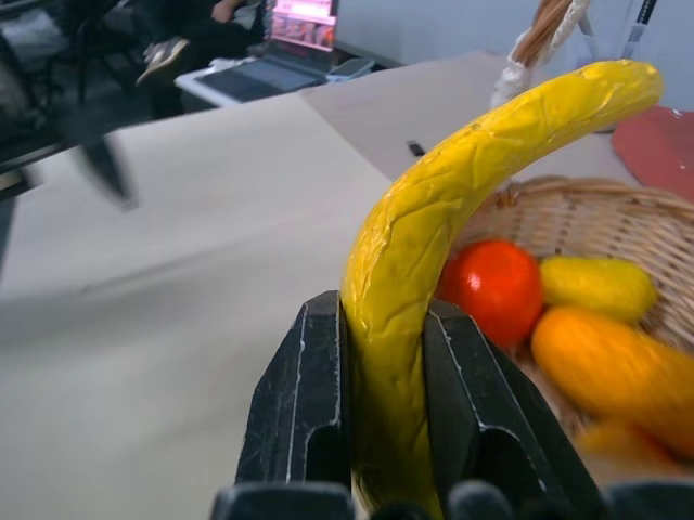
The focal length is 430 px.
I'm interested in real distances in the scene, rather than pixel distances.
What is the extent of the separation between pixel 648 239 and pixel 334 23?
0.910 metres

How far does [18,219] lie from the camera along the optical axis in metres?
0.437

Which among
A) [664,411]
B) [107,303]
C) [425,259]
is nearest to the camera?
[425,259]

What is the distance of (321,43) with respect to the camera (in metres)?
1.012

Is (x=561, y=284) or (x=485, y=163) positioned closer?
(x=485, y=163)

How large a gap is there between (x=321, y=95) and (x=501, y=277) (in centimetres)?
51.4

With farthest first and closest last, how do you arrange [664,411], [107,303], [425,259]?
[107,303]
[664,411]
[425,259]

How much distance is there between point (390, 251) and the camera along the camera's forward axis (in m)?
0.082

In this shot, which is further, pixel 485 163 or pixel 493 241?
pixel 493 241

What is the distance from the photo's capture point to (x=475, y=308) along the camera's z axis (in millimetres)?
256

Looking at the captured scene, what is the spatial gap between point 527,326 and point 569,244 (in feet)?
0.261

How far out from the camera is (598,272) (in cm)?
27.8

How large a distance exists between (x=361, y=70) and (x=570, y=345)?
0.962 meters

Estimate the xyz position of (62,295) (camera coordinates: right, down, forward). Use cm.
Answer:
(-23.6, 3.0, 35.8)

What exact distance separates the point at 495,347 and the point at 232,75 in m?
1.160

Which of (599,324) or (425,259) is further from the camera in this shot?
(599,324)

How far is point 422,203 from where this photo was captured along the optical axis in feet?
0.278

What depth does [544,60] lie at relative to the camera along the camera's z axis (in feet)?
0.688

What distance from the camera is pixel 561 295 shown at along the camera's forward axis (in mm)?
277

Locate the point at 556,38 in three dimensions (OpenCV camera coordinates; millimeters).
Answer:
(99, -102, 196)

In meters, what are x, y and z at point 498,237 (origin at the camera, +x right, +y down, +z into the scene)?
(0.107, -0.015, 0.292)

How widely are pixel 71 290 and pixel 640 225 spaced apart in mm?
433

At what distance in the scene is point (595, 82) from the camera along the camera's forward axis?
0.094 m
